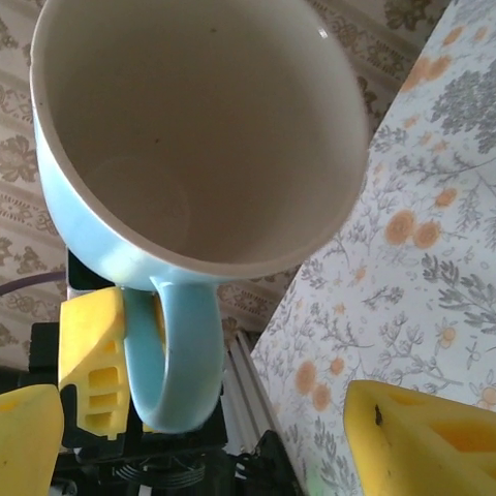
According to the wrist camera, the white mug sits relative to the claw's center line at 0.050 m up.
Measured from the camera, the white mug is 0.147 m away.
